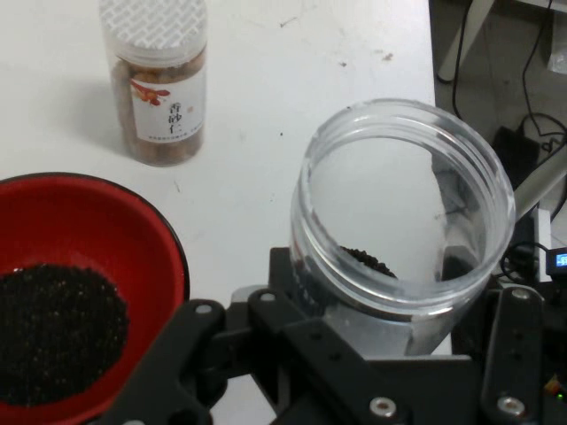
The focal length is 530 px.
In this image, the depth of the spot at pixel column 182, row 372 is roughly 11.3 centimeters.
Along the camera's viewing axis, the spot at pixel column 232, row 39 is 49.5 centimeters out.
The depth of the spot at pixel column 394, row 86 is 49.5 centimeters.
